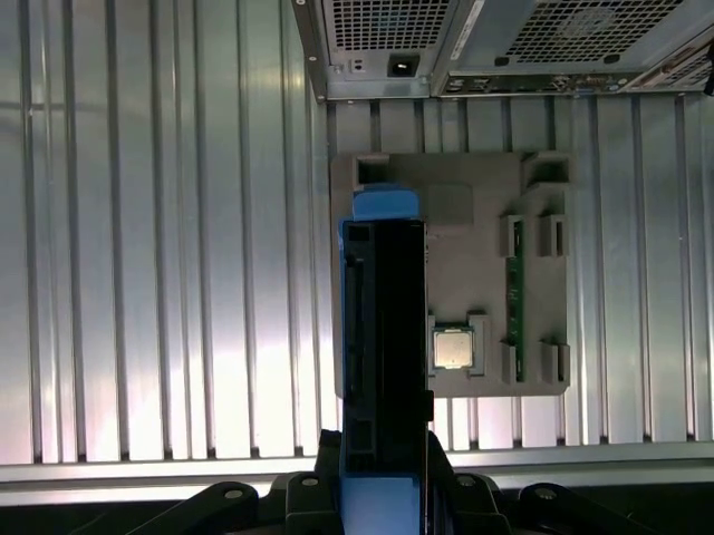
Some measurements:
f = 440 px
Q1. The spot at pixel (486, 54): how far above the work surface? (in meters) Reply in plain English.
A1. Its height is 0.083 metres.

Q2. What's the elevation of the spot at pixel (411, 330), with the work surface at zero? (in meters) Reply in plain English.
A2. It's 0.273 metres up.

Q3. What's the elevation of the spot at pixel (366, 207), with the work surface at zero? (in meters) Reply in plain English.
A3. It's 0.273 metres up.

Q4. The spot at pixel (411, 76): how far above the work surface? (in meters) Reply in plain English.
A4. Its height is 0.025 metres.

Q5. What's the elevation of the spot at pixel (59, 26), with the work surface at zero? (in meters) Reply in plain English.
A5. Its height is 0.000 metres.

